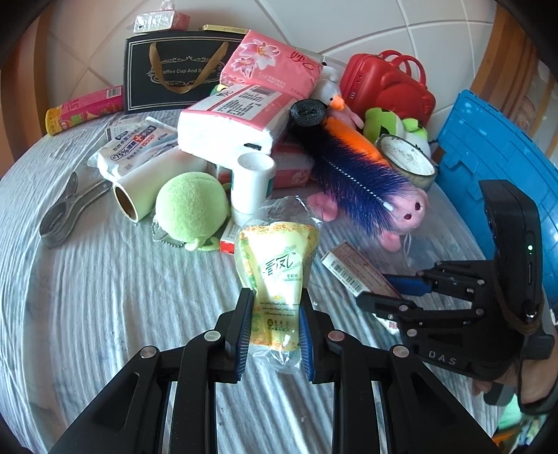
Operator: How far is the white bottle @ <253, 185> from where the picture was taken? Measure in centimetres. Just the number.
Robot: 15.5
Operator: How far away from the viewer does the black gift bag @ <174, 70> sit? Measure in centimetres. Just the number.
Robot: 29.7
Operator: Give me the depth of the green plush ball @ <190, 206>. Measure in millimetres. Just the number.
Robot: 158
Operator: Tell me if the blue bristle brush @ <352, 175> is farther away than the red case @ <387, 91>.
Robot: no
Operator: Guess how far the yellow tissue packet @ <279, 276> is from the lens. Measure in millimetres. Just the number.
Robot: 112
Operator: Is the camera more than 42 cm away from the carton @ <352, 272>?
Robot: no
